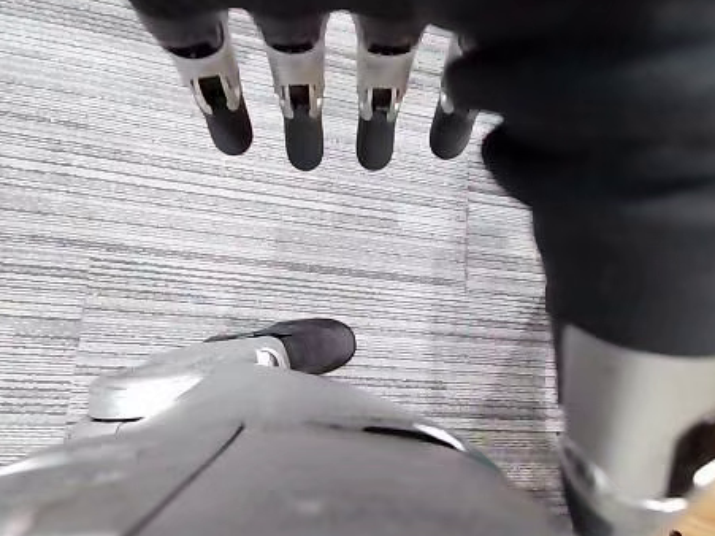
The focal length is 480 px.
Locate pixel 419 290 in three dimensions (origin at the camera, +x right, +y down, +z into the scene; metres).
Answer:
(0.080, 0.030, 0.618)

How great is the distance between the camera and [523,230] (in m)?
0.677

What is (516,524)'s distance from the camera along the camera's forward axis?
0.085 metres

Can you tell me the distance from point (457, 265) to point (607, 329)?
1.903ft

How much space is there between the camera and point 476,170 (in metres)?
0.671

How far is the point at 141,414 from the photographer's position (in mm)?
247

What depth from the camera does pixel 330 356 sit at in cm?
54.0

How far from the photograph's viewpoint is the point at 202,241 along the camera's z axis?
0.555 meters

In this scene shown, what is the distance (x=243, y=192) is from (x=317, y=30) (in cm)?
46.7

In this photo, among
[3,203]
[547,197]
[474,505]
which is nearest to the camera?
[547,197]

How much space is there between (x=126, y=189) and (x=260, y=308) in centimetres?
20.2

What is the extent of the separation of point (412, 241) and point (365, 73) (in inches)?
18.78

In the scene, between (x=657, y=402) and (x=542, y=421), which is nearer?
(x=657, y=402)

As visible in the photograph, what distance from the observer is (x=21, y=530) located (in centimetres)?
7.3

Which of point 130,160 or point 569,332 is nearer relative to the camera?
point 569,332

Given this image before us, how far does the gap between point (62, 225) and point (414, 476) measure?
1.794 ft

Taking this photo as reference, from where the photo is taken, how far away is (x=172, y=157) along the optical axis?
560 millimetres

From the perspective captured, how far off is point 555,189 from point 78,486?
0.313 ft

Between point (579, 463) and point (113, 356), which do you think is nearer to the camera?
point (579, 463)

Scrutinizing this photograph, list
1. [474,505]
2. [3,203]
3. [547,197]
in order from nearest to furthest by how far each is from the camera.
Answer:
[547,197]
[474,505]
[3,203]

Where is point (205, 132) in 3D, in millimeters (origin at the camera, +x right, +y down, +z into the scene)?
(-182, -162, 576)

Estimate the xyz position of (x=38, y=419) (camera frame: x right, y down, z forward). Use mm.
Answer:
(-329, 157, 491)

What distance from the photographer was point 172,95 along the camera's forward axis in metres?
0.571
